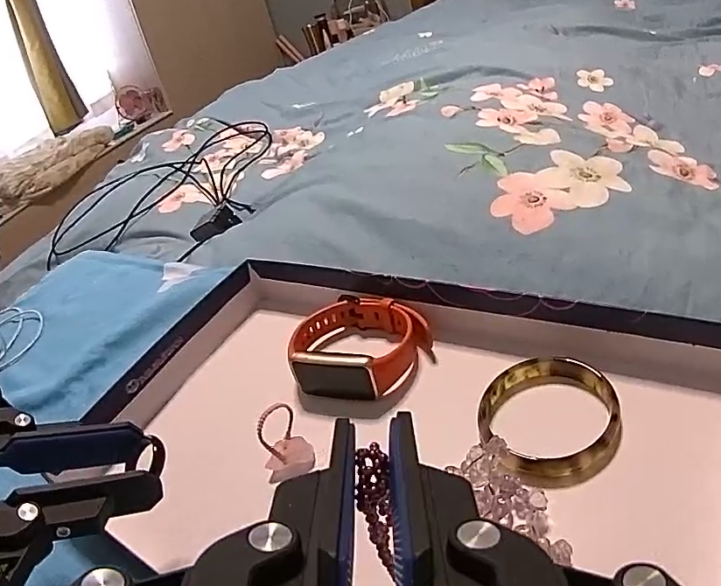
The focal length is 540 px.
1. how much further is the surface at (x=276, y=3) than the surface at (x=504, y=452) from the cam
2441 mm
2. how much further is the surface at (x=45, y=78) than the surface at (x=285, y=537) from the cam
1978 mm
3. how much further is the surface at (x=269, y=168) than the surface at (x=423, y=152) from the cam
301 mm
